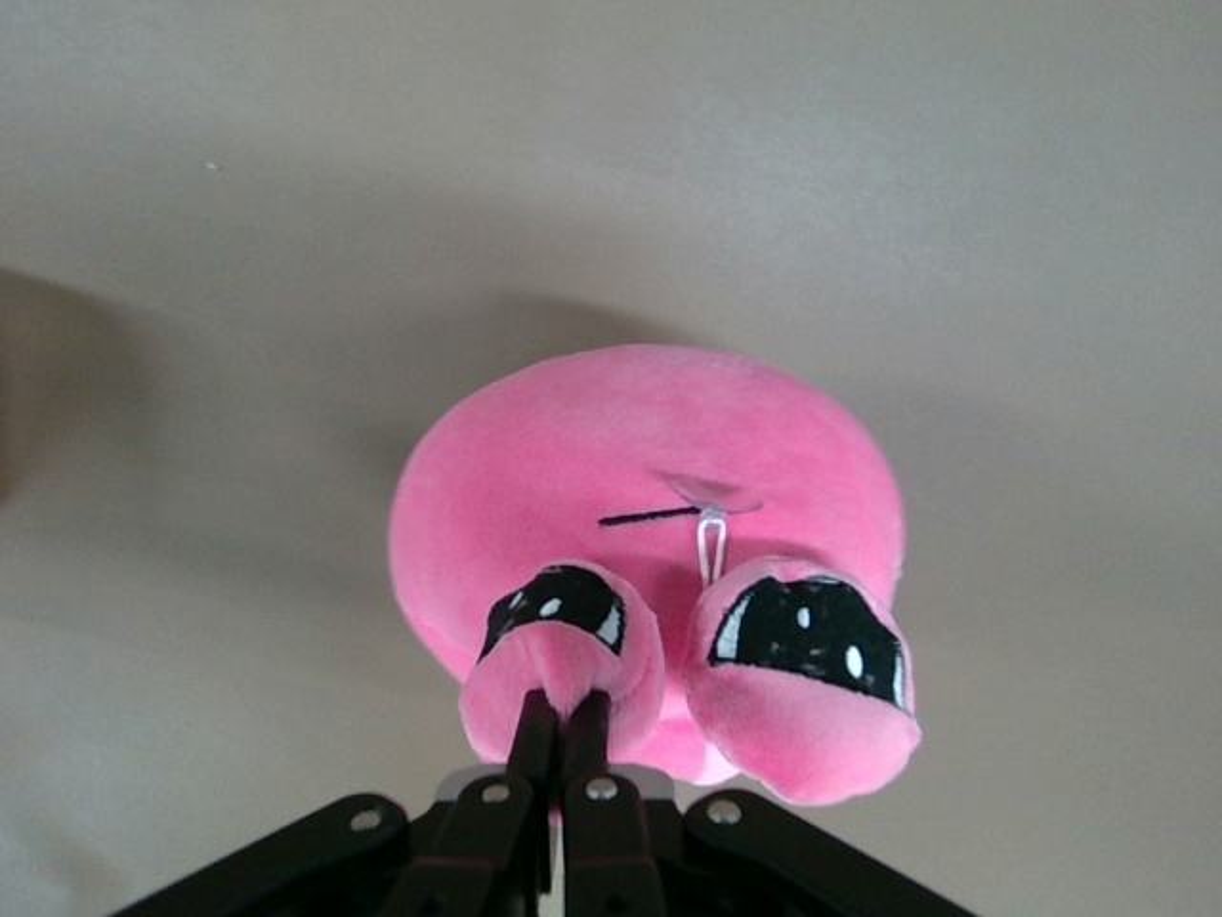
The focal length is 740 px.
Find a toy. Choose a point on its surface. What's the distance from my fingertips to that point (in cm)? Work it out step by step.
Where the fingertips would meet: at (567, 730), depth: about 16.4 cm
Toy: at (659, 526), depth: about 21.3 cm
Forward = object depth - fingertip depth = 21.3 - 16.4 = 4.9 cm
Right of the fingertips: about 2.3 cm
Down from the fingertips: about -4.1 cm
Straight-line distance = sqrt(forward^2 + right^2 + down^2) = sqrt(4.9^2 + 2.3^2 + (-4.1)^2) = 6.8 cm
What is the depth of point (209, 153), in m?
0.420
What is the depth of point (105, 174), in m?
0.428
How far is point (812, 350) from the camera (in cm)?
43.6
